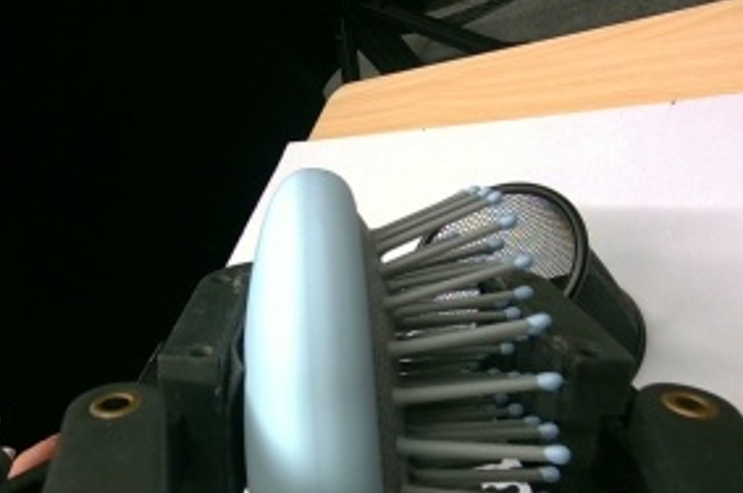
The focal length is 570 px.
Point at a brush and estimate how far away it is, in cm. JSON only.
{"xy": [410, 457], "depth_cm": 8.1}
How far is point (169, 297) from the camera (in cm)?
133.8
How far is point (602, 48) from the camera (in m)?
0.434
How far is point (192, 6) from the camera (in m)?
1.306
